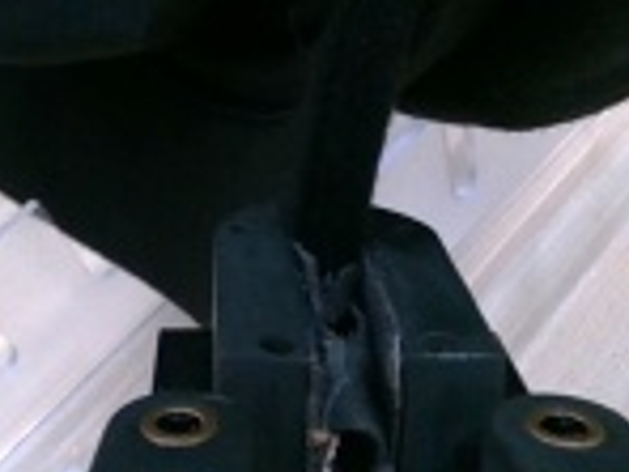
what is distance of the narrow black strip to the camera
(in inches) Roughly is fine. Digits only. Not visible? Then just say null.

4

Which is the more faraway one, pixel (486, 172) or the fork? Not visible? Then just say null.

null

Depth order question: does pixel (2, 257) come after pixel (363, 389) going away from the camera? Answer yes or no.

yes

